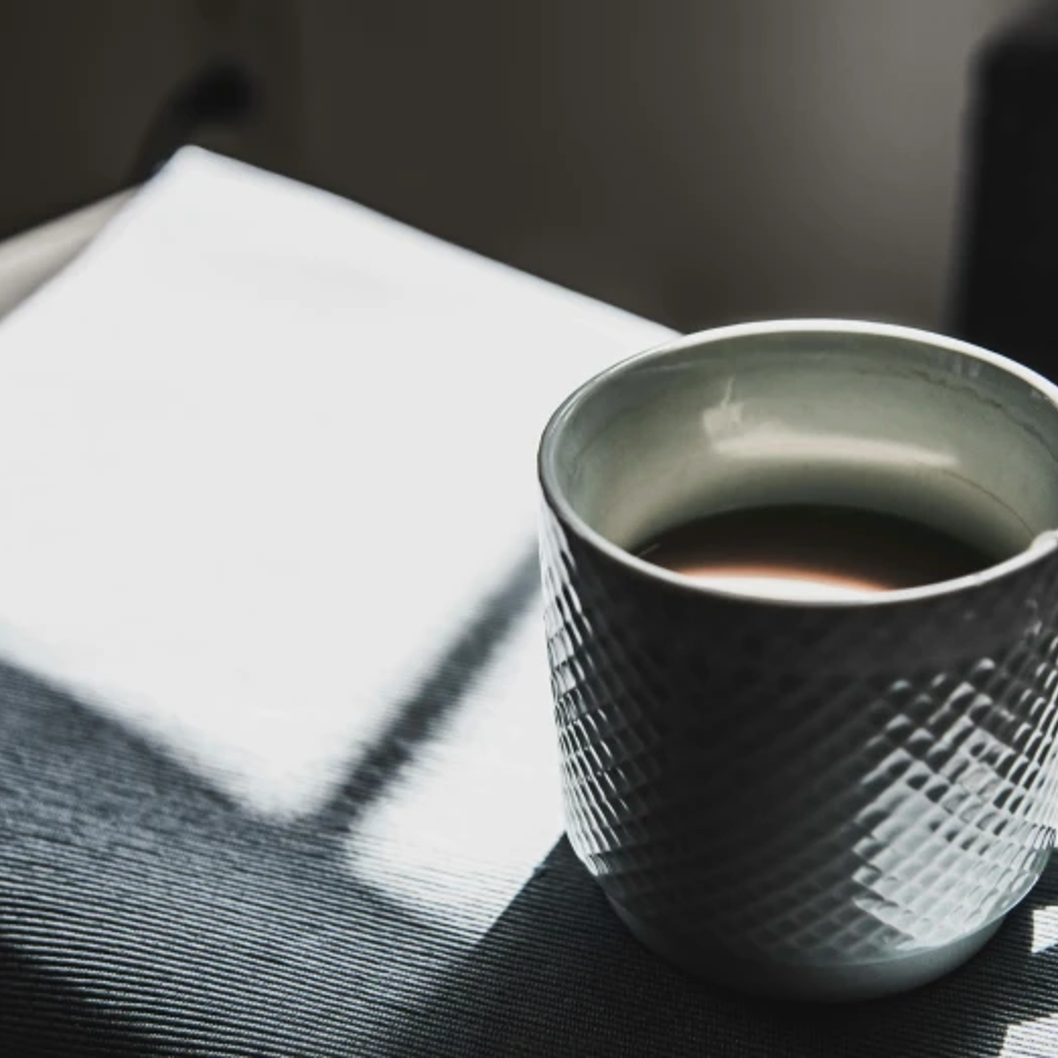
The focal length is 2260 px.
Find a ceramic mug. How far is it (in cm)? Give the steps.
Pixel: (838, 700)
Endpoints: (698, 973), (959, 347)
Apparent size = √((959 - 698)² + (973 - 347)²) = 678 px
Actual size ≈ 10.9 cm
Distance = focal length · actual size / apparent size = 2260 · 10.9 / 678 = 36.3 cm
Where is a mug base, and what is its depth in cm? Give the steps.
Pixel: (813, 973)
Endpoints: (619, 917), (971, 957)
Apparent size = √((971 - 619)² + (957 - 917)²) = 354 px
Actual size ≈ 5.9 cm
Distance = focal length · actual size / apparent size = 2260 · 5.9 / 354 = 37.7 cm
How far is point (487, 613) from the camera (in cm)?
49.6
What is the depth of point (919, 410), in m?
0.401
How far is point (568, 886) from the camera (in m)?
0.418
